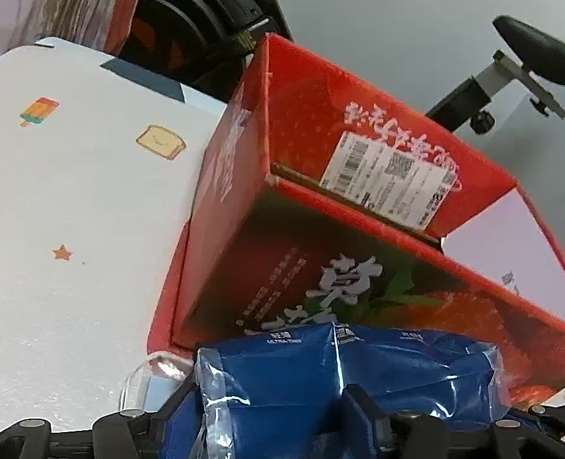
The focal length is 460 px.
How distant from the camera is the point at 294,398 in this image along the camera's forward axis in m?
0.141

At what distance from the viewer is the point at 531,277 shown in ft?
1.251

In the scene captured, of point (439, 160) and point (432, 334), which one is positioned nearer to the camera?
point (432, 334)

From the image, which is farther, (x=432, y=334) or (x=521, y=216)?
(x=521, y=216)

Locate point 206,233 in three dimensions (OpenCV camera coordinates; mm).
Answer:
(-43, 2, 260)

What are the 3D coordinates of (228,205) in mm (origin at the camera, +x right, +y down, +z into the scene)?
(-27, -13, 233)

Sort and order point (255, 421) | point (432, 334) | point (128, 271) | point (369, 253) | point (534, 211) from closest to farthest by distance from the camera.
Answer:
point (255, 421), point (432, 334), point (369, 253), point (128, 271), point (534, 211)

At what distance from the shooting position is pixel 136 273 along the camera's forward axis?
285 millimetres

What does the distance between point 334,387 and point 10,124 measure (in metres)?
0.331

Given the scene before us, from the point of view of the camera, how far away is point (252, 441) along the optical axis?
0.425ft

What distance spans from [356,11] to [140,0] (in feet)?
1.722

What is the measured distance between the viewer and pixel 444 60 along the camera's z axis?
1.076 metres

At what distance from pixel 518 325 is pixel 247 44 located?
0.722 metres

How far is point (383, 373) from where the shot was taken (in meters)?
0.161

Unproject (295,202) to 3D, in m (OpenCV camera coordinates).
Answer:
(0.005, -0.011, 0.193)

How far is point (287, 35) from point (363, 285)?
726 mm

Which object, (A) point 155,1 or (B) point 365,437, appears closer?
(B) point 365,437

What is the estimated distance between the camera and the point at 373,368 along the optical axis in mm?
161

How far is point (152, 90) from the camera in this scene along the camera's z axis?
1.531 feet

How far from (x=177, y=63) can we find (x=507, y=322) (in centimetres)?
79.2

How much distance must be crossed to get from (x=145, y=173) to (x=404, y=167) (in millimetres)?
243

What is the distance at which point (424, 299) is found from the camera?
0.762ft

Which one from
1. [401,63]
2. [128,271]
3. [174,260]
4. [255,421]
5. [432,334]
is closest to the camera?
[255,421]
